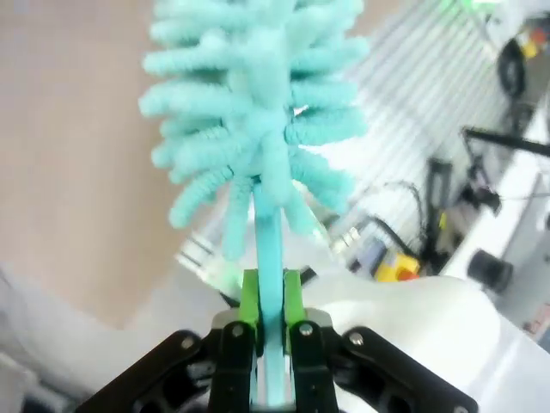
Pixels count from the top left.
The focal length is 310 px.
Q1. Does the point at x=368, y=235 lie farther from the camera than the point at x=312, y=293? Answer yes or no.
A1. yes

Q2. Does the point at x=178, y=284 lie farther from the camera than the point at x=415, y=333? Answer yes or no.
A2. yes

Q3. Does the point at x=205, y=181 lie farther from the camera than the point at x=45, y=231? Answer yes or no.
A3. no

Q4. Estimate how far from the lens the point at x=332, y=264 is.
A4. 0.385m, roughly.

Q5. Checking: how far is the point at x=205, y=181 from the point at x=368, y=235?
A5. Estimated: 0.569m.

